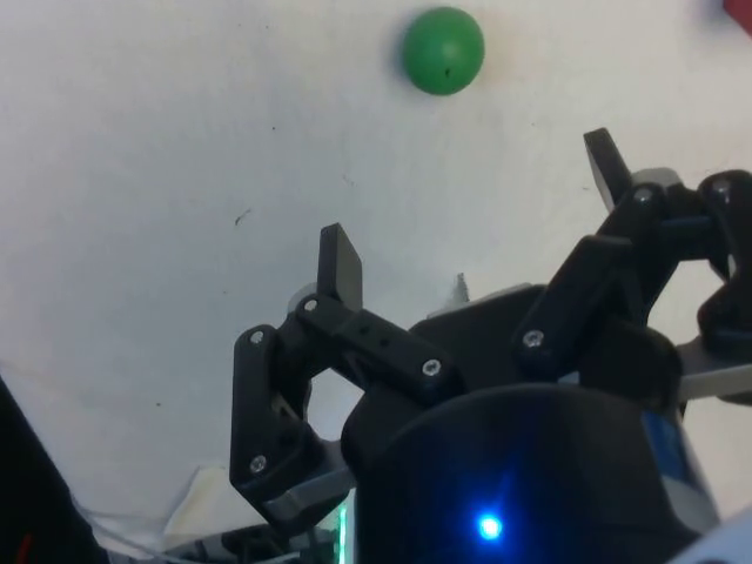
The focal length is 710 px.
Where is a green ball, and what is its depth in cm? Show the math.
Location: (442, 47)
Edges: (403, 51), (483, 51)
Apparent size = 483 - 403 = 80 px
Actual size: about 4.1 cm
Depth = focal length * actual size / apparent size = 710 * 4.1 / 80 = 36.4 cm
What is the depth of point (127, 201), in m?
0.472
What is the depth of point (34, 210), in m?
0.479
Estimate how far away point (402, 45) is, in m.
0.399
